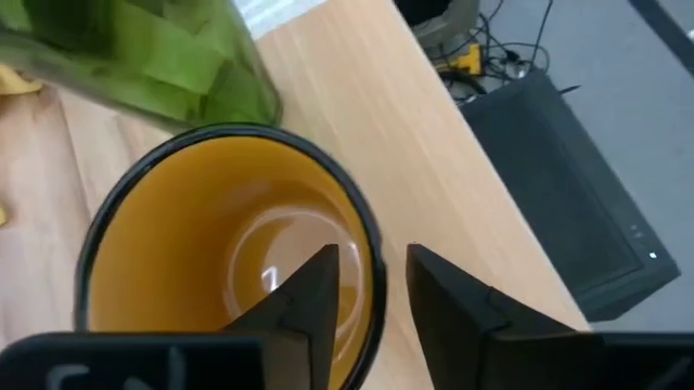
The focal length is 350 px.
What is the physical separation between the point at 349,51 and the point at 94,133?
386 millimetres

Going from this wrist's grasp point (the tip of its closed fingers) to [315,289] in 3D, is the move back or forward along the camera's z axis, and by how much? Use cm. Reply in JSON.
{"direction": "back", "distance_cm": 3.5}

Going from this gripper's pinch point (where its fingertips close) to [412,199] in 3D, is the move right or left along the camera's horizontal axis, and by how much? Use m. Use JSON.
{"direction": "right", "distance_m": 0.031}

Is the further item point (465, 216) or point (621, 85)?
point (621, 85)

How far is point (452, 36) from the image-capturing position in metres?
1.07

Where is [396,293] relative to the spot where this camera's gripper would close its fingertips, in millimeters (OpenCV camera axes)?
(19, 37, 95)

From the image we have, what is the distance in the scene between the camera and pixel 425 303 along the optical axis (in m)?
0.09

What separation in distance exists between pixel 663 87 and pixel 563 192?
0.77m

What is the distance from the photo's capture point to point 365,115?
0.23 m

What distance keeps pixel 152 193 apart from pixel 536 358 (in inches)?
5.13

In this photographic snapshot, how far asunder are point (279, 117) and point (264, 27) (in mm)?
83

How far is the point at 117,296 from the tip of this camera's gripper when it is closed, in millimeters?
95

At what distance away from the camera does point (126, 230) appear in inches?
5.04

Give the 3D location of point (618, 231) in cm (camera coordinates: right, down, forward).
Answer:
(45.9, 5.7, 58.8)

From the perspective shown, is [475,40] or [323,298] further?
[475,40]

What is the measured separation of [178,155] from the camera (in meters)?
0.13

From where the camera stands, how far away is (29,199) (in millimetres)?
446

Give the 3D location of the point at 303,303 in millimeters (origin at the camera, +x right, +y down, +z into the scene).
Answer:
(-8, 20, 68)

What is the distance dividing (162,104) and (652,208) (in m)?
1.24

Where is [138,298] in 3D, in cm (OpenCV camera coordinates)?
(-7.8, 3.8, 13.3)

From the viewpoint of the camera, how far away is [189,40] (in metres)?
0.14

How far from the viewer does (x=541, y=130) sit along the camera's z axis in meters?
0.65

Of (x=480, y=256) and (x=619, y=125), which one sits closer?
(x=480, y=256)

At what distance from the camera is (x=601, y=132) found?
1.04 meters

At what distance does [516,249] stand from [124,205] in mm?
191

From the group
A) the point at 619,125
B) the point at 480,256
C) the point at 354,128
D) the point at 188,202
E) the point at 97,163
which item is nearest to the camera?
the point at 188,202

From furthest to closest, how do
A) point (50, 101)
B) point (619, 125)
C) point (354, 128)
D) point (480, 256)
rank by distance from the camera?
point (619, 125) → point (50, 101) → point (354, 128) → point (480, 256)
